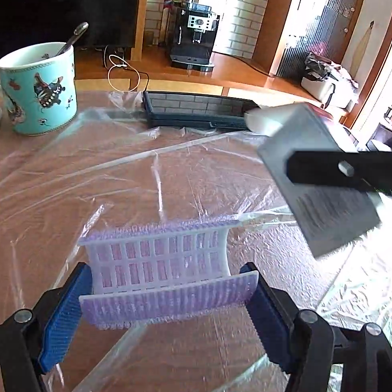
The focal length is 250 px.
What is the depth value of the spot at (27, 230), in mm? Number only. 147
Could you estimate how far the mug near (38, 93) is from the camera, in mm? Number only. 185
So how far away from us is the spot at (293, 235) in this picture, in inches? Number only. 7.9
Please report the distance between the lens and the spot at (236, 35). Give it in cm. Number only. 145.4
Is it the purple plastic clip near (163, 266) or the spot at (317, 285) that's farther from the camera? spot at (317, 285)
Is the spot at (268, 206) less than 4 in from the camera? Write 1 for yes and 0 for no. 0
